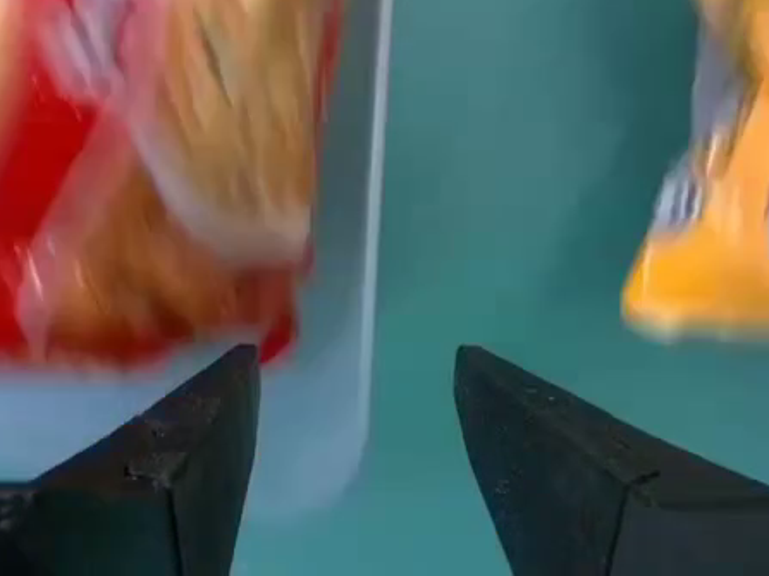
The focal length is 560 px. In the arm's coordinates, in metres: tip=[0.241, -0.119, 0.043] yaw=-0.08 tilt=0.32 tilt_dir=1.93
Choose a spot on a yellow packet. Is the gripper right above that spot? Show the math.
Yellow packet: at (749, 181)
Spot straight below the gripper: (367, 331)
Gap right in the picture ≈ 0.068 m
Gap up in the picture ≈ 0.036 m
Picture right, in the arm's axes = (cos(yaw), sin(yaw)) = (cos(-0.08), sin(-0.08)) = (0.997, -0.080)
Picture up, in the arm's axes = (-sin(yaw), cos(yaw)) = (0.080, 0.997)
Move = gap right * picture right + gap up * picture up = 0.068 * (0.997, -0.080) + 0.036 * (0.080, 0.997) = (0.071, 0.030) m
Target = tip + move = (0.241, -0.119) + (0.071, 0.030) = (0.312, -0.089) m
Length of the move = sqrt(0.071^2 + 0.030^2) = 0.077 m
Lined up (within 0.02 m)? 0.077 >= 0.02, so no
